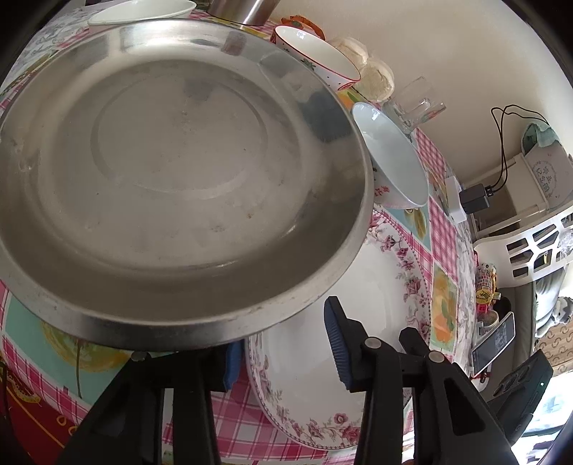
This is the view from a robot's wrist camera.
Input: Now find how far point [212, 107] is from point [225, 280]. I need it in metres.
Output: About 0.115 m.
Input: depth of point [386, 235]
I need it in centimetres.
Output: About 17.8 cm.
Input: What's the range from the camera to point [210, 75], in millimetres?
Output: About 127 mm.
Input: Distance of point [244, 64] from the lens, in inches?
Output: About 5.5 in.
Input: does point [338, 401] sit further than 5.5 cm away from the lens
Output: Yep.
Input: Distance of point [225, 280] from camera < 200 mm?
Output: Yep.
